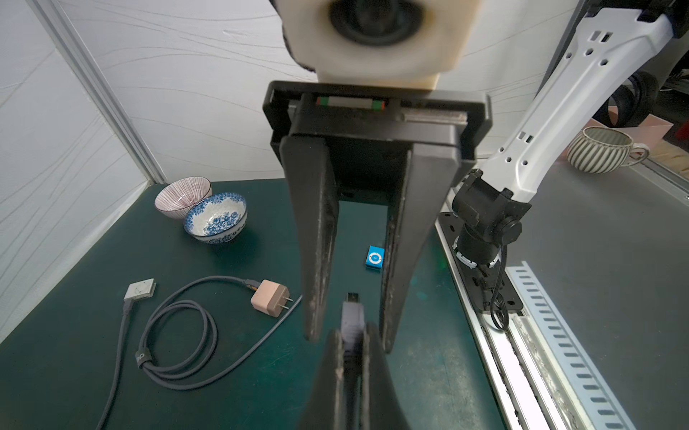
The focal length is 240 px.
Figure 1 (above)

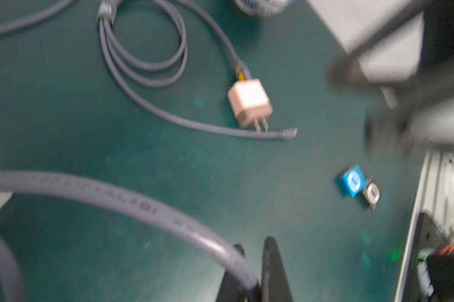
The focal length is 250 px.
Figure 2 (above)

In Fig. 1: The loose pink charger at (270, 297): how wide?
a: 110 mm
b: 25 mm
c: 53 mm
c: 53 mm
